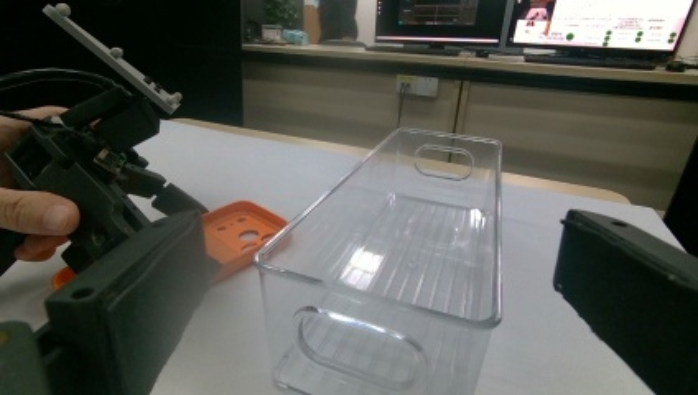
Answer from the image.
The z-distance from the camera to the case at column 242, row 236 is 301mm.
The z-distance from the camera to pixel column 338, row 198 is 231mm.
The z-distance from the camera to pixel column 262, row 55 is 1299mm.
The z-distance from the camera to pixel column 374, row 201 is 320mm.
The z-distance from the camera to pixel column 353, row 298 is 137mm.
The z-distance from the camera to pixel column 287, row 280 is 148mm.
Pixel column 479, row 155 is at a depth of 338mm.
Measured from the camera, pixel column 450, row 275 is 263mm away.
